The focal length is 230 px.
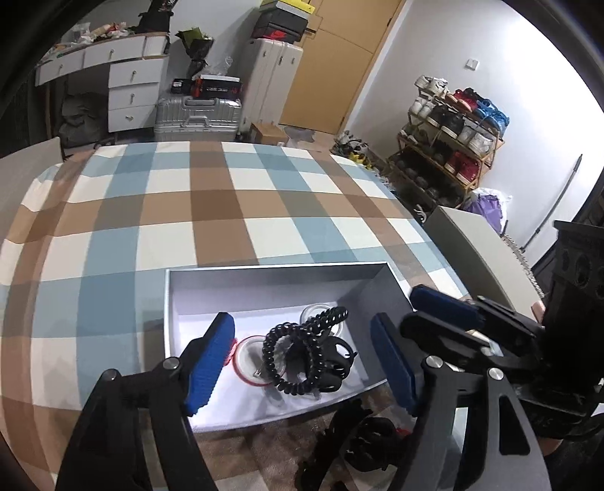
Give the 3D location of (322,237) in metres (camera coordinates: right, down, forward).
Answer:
(0.026, -0.027, 0.303)

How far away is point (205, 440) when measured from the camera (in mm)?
116

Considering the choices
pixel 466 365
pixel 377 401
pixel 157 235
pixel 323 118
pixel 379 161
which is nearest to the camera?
pixel 466 365

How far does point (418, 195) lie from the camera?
1.406 m

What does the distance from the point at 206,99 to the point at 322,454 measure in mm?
1362

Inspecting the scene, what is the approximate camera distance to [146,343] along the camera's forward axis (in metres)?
0.146

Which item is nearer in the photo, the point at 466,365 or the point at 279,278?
the point at 466,365

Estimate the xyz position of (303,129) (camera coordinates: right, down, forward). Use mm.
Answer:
(11, -1261, 2029)

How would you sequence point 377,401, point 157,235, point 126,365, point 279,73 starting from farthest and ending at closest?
point 279,73
point 157,235
point 377,401
point 126,365

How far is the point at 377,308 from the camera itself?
8.43 inches

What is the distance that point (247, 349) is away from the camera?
0.172m

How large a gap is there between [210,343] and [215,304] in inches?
3.65

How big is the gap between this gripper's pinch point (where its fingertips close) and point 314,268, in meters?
0.054

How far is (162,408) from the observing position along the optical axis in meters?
0.050

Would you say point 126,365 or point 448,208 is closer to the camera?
point 126,365

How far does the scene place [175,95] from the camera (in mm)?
879

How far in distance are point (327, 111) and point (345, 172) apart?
1949 mm

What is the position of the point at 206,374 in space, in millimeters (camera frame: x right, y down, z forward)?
(-37, 45, 76)

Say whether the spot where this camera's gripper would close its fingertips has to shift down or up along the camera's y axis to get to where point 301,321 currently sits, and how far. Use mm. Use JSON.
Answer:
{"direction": "down", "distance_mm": 23}

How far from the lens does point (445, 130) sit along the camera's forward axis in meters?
1.050

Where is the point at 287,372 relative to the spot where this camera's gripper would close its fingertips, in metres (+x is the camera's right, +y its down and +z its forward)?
(-0.012, 0.057, 0.039)

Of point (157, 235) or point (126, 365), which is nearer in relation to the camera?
point (126, 365)

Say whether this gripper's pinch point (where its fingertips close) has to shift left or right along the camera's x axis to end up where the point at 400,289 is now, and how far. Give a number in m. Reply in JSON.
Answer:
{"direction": "right", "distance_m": 0.086}

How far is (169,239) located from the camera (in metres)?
0.219

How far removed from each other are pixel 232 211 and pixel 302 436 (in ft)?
0.837

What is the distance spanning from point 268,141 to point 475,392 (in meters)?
1.382

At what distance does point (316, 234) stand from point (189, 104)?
1.128m
